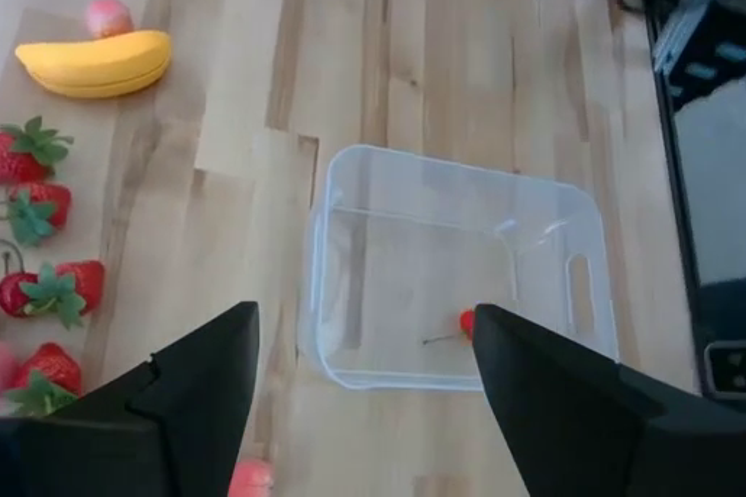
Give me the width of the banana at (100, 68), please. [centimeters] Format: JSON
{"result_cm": 3.6}
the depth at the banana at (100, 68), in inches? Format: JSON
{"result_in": 11.7}
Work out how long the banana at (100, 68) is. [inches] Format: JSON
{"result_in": 3.5}
